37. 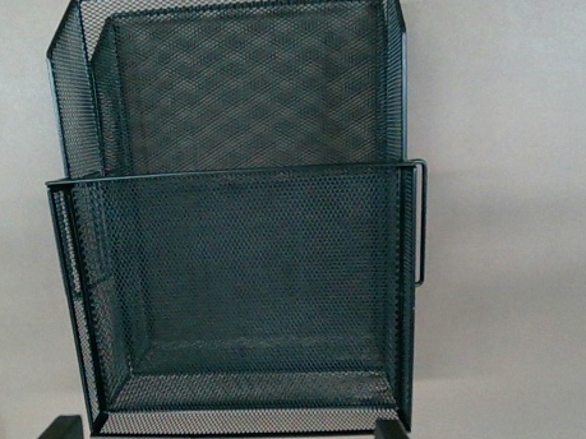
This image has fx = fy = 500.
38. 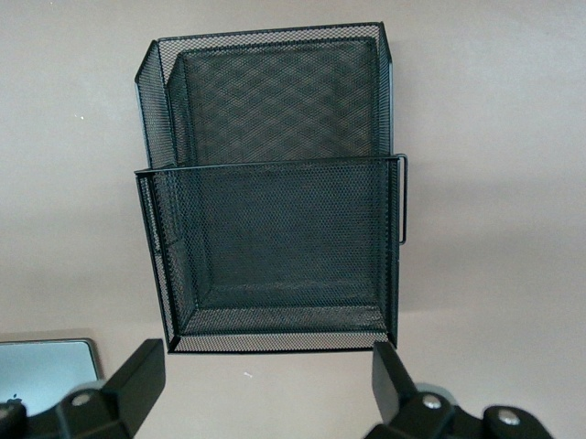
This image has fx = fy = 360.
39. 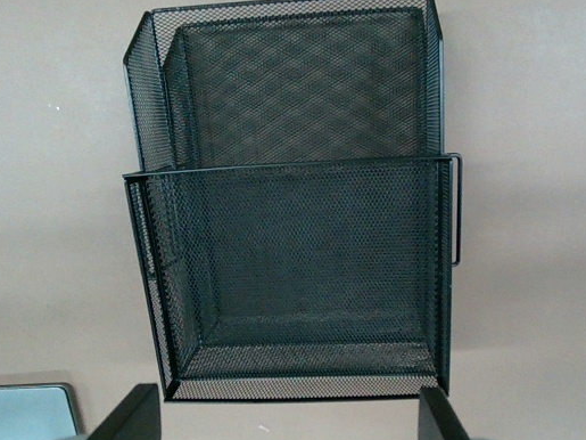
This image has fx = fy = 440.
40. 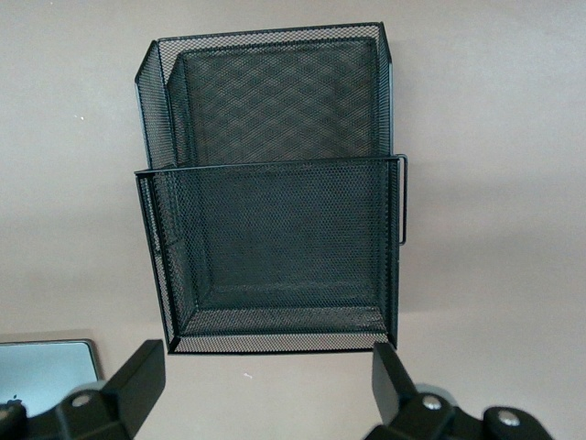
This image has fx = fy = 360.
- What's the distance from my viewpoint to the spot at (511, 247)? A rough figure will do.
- 49 centimeters
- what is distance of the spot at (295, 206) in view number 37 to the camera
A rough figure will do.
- 48 centimeters
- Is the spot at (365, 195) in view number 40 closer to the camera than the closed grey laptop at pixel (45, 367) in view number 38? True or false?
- true
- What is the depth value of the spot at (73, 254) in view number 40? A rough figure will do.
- 53 centimeters
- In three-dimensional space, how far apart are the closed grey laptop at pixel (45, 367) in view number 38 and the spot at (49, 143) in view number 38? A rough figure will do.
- 37 centimeters
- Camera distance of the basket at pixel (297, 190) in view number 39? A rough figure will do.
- 48 centimeters
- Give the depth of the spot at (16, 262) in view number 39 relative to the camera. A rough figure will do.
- 55 centimeters
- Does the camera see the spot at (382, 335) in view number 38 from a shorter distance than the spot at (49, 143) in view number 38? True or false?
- true
